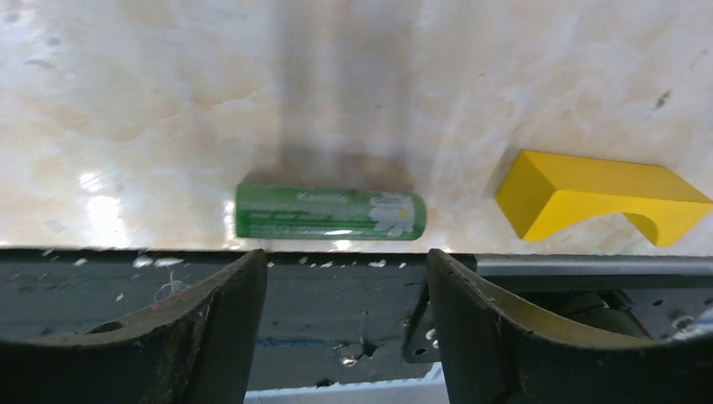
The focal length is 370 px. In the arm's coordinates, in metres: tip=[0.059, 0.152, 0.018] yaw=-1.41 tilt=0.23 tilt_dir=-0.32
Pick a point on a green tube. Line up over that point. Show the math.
Green tube: at (281, 212)
Spot straight below the gripper: (345, 239)
Offset right in the image ≈ -0.024 m
Offset up in the image ≈ 0.028 m
Image right, in the arm's axes = (cos(yaw), sin(yaw)) = (cos(-1.41), sin(-1.41)) = (0.160, -0.987)
Image up, in the arm's axes = (-sin(yaw), cos(yaw)) = (0.987, 0.160)
Move = offset right × image right + offset up × image up = -0.024 × (0.160, -0.987) + 0.028 × (0.987, 0.160) = (0.024, 0.028) m
New position = tip + move = (0.059, 0.152) + (0.024, 0.028) = (0.083, 0.180) m
Length of the move = √(0.024² + 0.028²) = 0.037 m
Lined up to begin with (within 0.02 m)? 0.037 ≥ 0.02, so no
